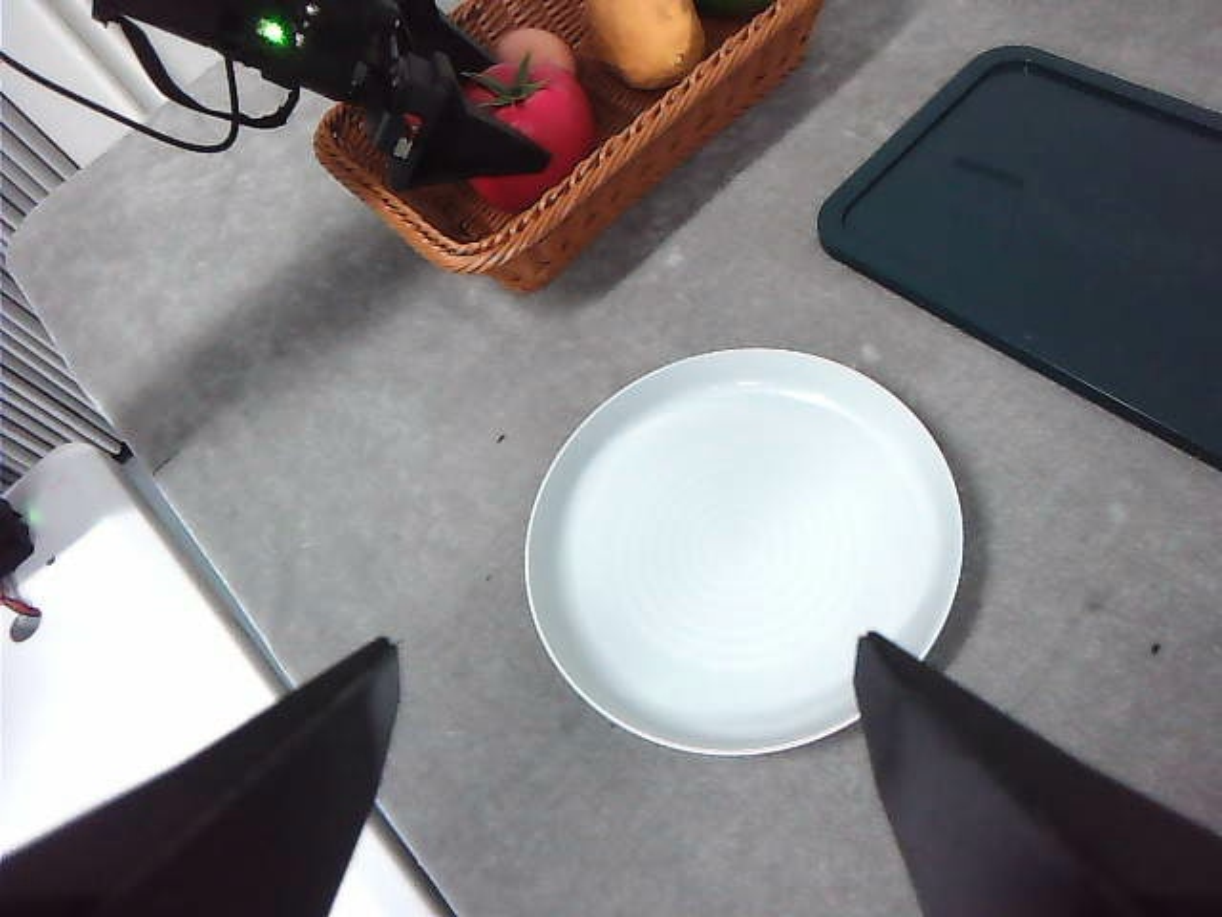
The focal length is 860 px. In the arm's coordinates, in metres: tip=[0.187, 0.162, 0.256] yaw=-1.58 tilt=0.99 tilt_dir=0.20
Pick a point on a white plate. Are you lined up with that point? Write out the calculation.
White plate: pixel (556, 575)
Going straight down, the gripper lands at: (820, 887)
Offset right in the image ≈ -0.100 m
Offset up in the image ≈ 0.126 m
Image right, in the arm's axes = (cos(yaw), sin(yaw)) = (cos(-1.58), sin(-1.58)) = (-0.009, -1.000)
Image up, in the arm's axes = (-sin(yaw), cos(yaw)) = (1.000, -0.009)
Move = offset right × image right + offset up × image up = -0.100 × (-0.009, -1.000) + 0.126 × (1.000, -0.009) = (0.127, 0.099) m
New position = tip + move = (0.187, 0.162) + (0.127, 0.099) = (0.314, 0.261) m
Length of the move = √(0.127² + 0.099²) = 0.161 m
Lined up (within 0.02 m)? 0.161 ≥ 0.02, so no
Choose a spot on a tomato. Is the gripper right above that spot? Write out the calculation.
Tomato: pixel (545, 115)
Going straight down, the gripper lands at: (820, 887)
Offset right in the image ≈ -0.093 m
Offset up in the image ≈ 0.367 m
Image right, in the arm's axes = (cos(yaw), sin(yaw)) = (cos(-1.58), sin(-1.58)) = (-0.009, -1.000)
Image up, in the arm's axes = (-sin(yaw), cos(yaw)) = (1.000, -0.009)
Move = offset right × image right + offset up × image up = -0.093 × (-0.009, -1.000) + 0.367 × (1.000, -0.009) = (0.368, 0.090) m
New position = tip + move = (0.187, 0.162) + (0.368, 0.090) = (0.555, 0.252) m
Length of the move = √(0.368² + 0.090²) = 0.379 m
Lined up (within 0.02 m)? 0.379 ≥ 0.02, so no
